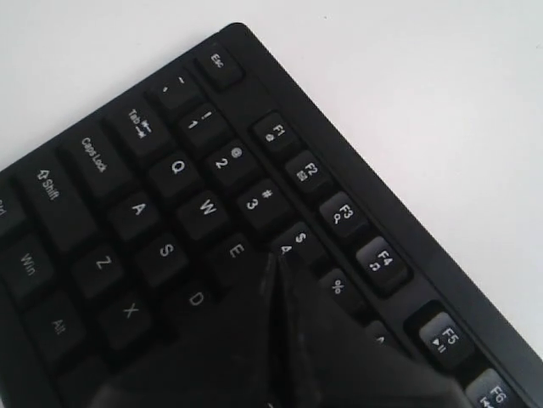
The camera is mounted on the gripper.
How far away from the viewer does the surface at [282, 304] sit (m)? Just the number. 0.095
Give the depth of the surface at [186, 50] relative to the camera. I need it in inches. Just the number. 7.3
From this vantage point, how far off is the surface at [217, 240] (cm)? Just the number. 13.9
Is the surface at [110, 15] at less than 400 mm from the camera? Yep.
